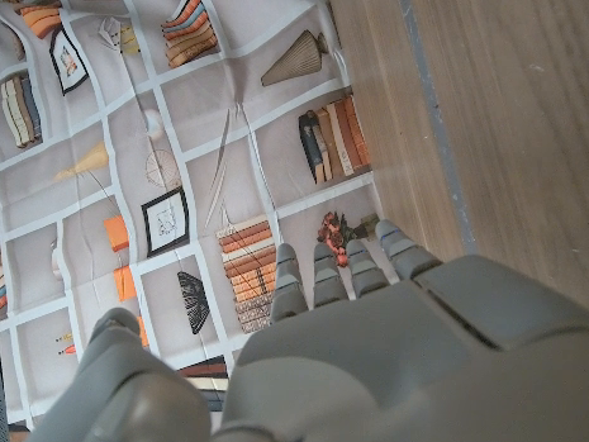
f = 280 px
Along the viewing direction, how far away is the point at x=242, y=331? Tell me briefly. Answer: In camera coordinates, the point at x=242, y=331 has a depth of 51.4 cm.
Let me know the depth of the point at x=9, y=190. Tell me briefly. Answer: The depth of the point at x=9, y=190 is 61.5 cm.
Estimate how far from the lens the point at x=236, y=129 is. Tell me briefly. Answer: Looking through the camera, the point at x=236, y=129 is about 55.9 cm away.
Please tell me the depth of the point at x=573, y=107 as seen from the camera. Tell me briefly. Answer: In this image, the depth of the point at x=573, y=107 is roughly 13.0 cm.
